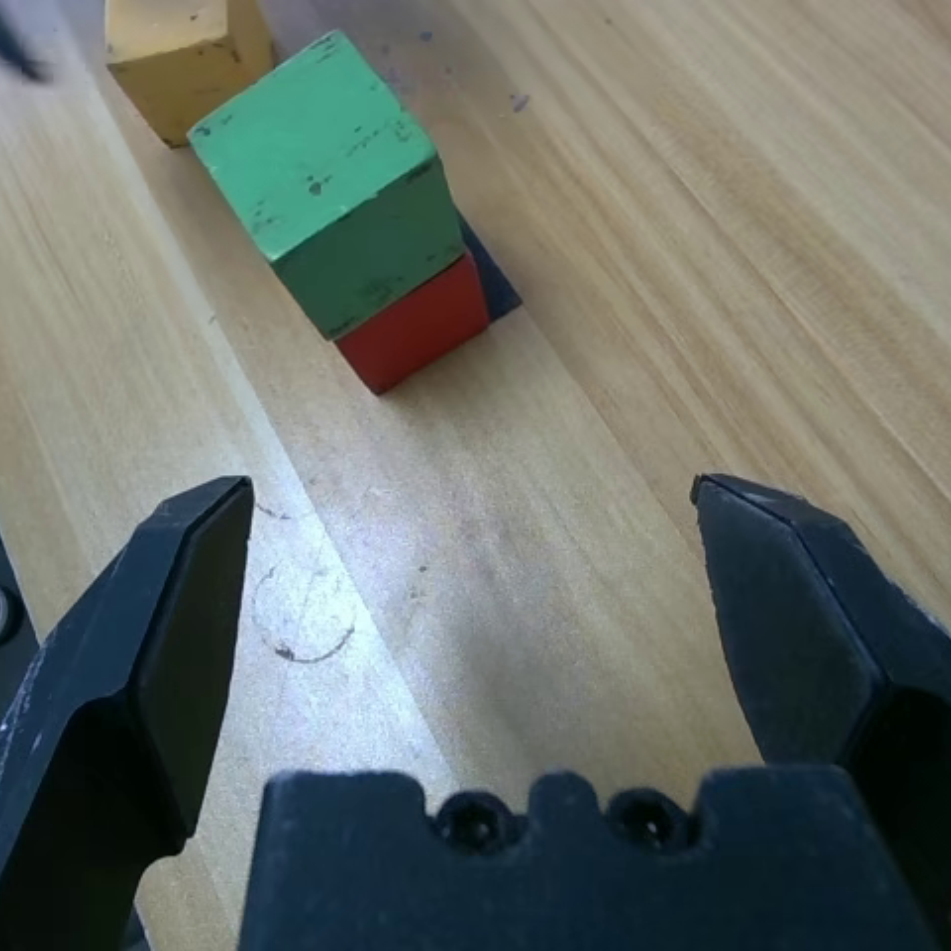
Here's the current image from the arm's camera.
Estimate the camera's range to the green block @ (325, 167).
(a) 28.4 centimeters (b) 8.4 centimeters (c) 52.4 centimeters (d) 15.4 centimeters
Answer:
d
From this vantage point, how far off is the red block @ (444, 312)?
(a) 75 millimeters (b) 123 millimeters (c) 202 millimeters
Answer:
c
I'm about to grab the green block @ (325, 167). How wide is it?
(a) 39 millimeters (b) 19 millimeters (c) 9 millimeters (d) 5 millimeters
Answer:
a
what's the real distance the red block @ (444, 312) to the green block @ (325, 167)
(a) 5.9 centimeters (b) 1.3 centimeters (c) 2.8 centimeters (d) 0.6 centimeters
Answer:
a
